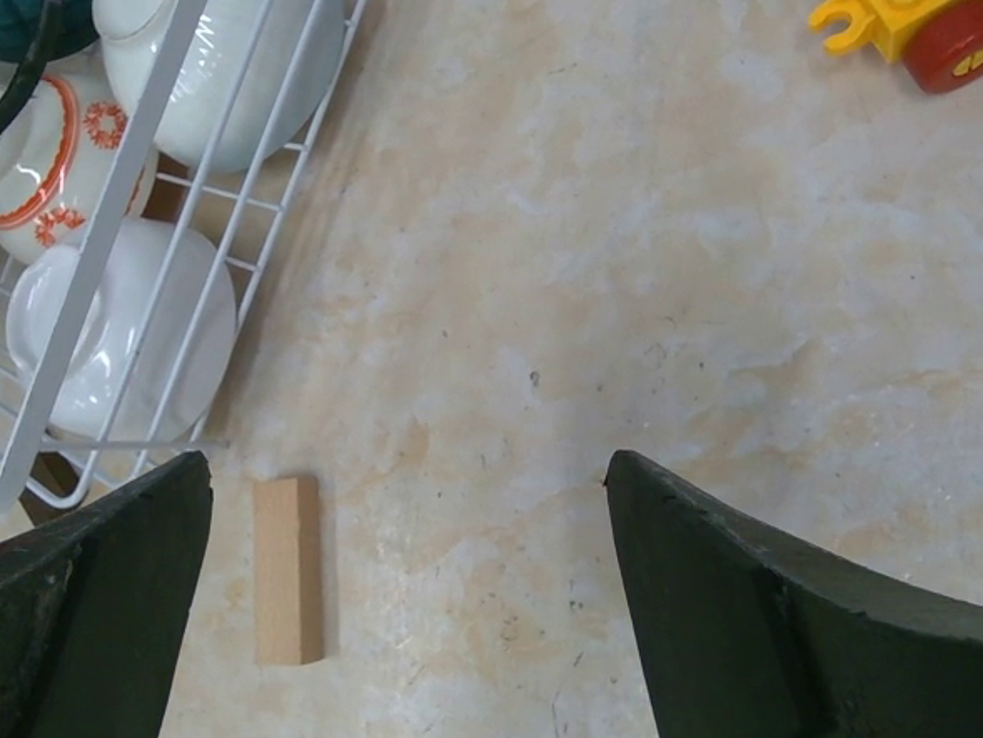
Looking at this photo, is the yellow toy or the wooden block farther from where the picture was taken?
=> wooden block
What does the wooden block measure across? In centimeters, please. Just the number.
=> 2.9
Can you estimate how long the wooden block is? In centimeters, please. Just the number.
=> 7.5
